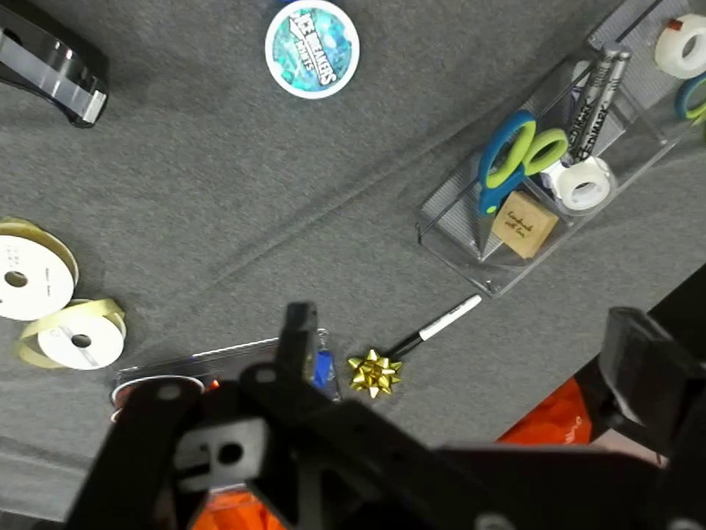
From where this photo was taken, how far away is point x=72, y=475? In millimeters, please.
Somewhere near 713 mm.

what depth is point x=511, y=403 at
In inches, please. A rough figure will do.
Roughly 31 in from the viewpoint.

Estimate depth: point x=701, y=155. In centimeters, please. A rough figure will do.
It's roughly 59 cm from the lens.

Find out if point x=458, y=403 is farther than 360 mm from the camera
Yes

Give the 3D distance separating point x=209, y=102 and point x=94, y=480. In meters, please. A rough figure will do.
Around 0.44 m.

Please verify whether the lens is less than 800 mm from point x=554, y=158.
Yes

